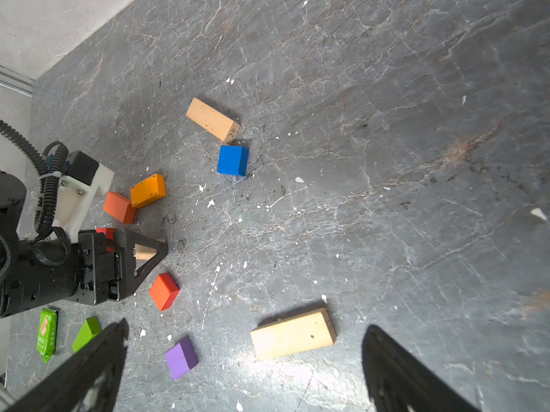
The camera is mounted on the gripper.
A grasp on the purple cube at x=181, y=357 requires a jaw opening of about 34 mm.
